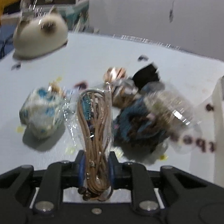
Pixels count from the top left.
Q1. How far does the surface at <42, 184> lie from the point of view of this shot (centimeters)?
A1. 6.8 cm.

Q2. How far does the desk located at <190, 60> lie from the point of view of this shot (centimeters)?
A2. 49.7 cm.

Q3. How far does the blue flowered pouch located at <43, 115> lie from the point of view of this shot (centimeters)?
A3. 26.7 cm.

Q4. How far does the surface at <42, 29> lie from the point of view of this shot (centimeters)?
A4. 43.8 cm.

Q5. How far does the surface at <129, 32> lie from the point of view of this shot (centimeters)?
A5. 117.2 cm.

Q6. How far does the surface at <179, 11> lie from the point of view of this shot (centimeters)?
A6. 94.8 cm.

